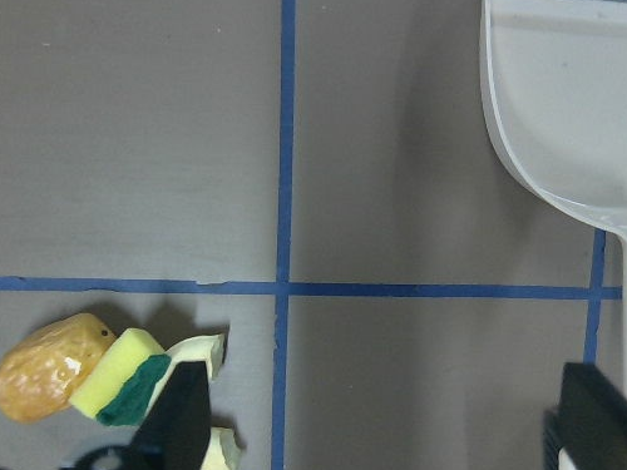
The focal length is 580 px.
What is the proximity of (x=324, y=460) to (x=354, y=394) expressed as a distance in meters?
0.056

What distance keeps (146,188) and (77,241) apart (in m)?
0.063

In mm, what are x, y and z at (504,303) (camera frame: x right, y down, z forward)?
(146, 53, 437)

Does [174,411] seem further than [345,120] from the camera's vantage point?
No

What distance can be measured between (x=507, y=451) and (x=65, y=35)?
450 millimetres

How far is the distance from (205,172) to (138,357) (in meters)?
0.137

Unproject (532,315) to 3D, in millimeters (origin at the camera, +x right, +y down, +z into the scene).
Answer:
(167, 61, 438)

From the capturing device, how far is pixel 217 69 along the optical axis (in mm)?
419

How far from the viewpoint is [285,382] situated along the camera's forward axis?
0.440 m

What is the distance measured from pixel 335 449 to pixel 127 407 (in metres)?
0.158

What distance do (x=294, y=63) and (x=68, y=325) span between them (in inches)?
9.45

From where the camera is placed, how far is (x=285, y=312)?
1.428 feet

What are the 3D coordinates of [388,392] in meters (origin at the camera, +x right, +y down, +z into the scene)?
(0.057, 0.120, 0.441)

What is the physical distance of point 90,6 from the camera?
0.413 meters

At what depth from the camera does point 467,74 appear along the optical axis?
0.420m

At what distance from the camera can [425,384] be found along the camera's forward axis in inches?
17.37

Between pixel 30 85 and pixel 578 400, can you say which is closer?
pixel 578 400

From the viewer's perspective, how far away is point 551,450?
441 mm

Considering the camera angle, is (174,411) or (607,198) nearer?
(174,411)

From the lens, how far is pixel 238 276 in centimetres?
43.2

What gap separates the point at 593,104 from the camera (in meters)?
0.423
